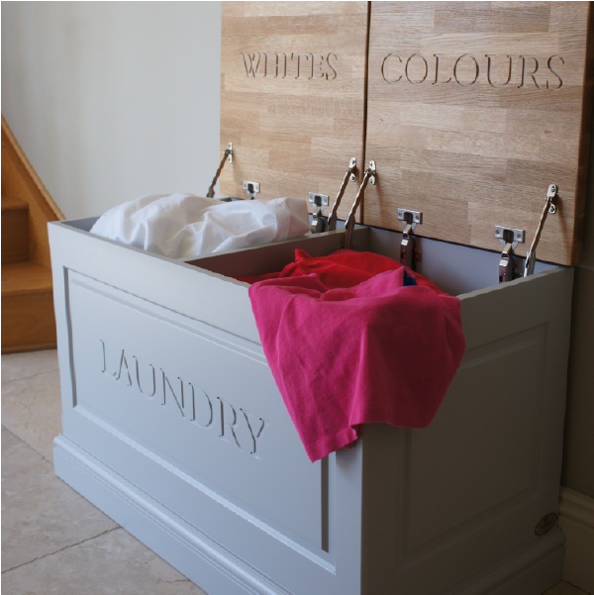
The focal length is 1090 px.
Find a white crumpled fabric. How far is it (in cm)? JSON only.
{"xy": [202, 224], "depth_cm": 223.0}
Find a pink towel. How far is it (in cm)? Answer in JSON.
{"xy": [356, 352], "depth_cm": 166.5}
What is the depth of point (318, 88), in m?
2.380
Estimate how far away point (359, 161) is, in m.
2.318
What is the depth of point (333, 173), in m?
2.391
